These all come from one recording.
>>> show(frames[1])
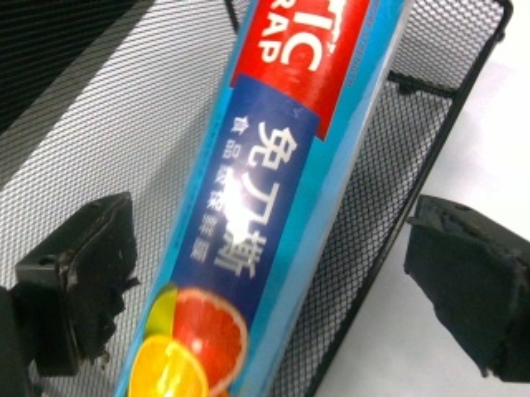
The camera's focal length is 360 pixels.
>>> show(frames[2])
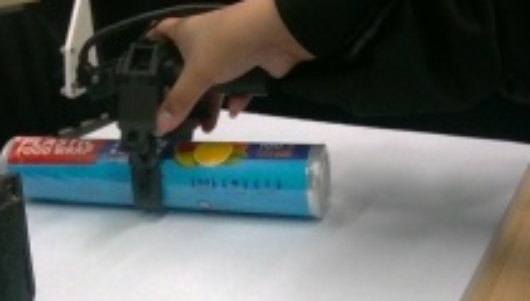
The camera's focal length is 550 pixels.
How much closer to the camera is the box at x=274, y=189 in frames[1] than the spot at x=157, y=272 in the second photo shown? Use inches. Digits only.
11.0

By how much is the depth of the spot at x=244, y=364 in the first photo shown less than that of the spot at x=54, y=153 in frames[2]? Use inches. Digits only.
14.8

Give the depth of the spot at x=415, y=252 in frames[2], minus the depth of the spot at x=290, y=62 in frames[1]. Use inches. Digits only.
11.0

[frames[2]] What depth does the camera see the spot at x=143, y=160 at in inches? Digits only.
17.3

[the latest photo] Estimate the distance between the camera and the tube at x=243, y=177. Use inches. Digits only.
17.2

